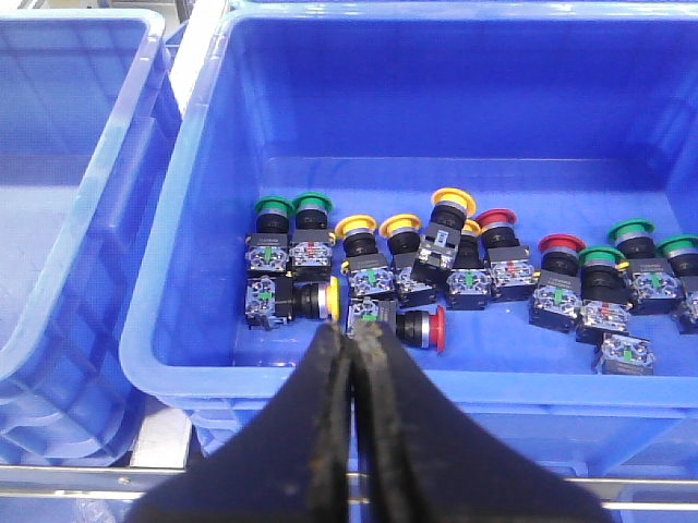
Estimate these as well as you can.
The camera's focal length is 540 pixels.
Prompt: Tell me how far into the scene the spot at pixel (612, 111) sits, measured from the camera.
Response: 495 millimetres

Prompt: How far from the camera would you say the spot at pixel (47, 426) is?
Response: 324 millimetres

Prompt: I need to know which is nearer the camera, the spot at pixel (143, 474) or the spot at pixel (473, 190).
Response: the spot at pixel (143, 474)

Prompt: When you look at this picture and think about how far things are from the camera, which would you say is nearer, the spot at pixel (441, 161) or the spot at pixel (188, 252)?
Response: the spot at pixel (188, 252)

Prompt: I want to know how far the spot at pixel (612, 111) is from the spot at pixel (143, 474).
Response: 483 millimetres

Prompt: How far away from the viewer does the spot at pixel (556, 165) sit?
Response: 541 millimetres

